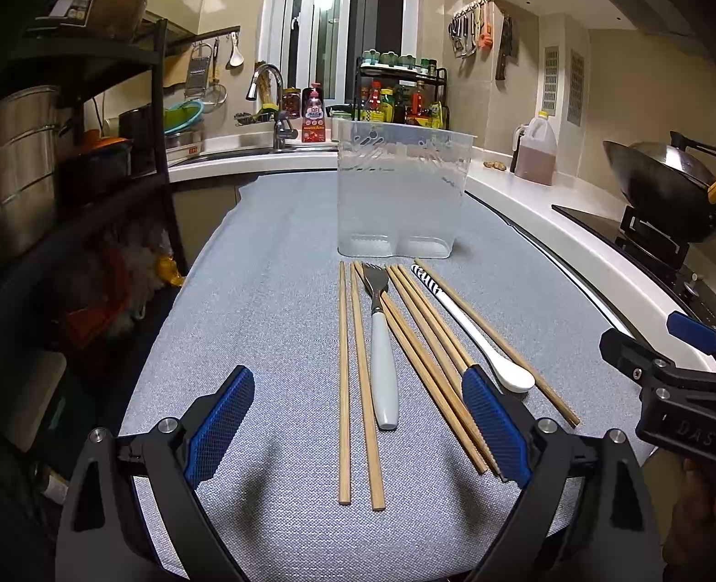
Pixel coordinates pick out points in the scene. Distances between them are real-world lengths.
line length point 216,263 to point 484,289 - 30 cm
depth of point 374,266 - 30 cm
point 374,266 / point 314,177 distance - 46 cm
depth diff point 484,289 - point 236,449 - 15 cm
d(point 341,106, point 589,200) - 111 cm
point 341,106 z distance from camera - 111 cm
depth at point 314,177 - 66 cm
